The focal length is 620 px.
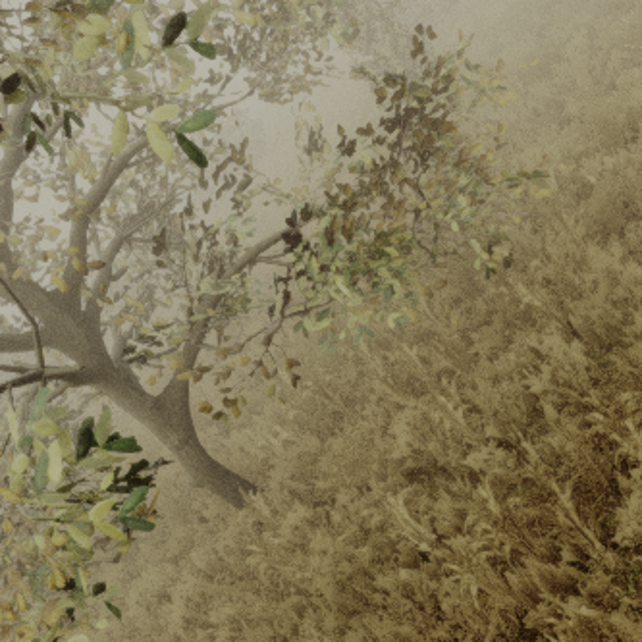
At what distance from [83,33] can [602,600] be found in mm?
3973

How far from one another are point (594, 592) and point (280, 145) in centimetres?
1927

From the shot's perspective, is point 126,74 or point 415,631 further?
point 415,631

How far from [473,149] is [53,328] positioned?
396 cm

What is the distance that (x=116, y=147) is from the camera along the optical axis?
185 centimetres

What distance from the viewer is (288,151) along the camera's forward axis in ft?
59.0

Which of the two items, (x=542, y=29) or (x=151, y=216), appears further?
(x=542, y=29)

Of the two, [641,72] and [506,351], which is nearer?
[506,351]

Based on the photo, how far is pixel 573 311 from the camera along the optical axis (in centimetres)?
508

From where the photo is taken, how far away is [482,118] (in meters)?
9.34

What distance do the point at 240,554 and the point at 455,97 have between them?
194 inches

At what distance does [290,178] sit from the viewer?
1698 cm

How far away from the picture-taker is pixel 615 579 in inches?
152

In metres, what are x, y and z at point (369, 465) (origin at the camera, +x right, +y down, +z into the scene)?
(0.44, 1.30, 5.71)

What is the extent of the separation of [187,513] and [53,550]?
578 cm

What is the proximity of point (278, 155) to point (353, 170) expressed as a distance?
14.9 meters

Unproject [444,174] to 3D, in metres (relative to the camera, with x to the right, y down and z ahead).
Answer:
(1.08, -1.30, 5.35)

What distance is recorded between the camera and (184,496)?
785cm

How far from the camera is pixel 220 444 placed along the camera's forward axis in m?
8.83

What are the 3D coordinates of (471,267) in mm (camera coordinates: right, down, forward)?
(1590, -595, 6539)

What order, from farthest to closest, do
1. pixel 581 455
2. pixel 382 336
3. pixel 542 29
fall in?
1. pixel 542 29
2. pixel 382 336
3. pixel 581 455

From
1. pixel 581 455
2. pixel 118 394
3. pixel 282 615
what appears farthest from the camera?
pixel 118 394

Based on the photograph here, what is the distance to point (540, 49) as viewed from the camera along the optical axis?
886 cm
